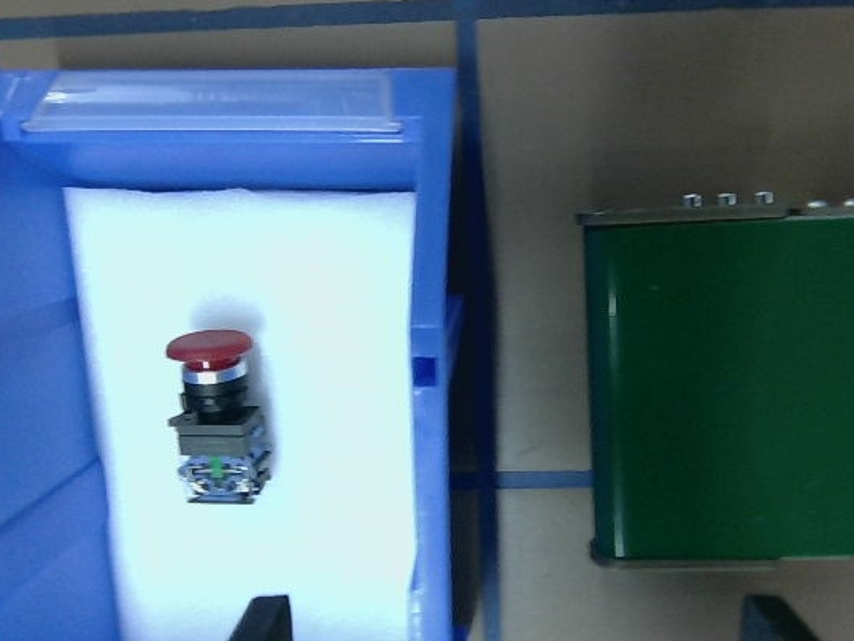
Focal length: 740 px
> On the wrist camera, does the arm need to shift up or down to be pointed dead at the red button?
up
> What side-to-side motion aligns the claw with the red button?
5.0 in to the left
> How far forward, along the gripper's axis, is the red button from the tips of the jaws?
about 6.7 in
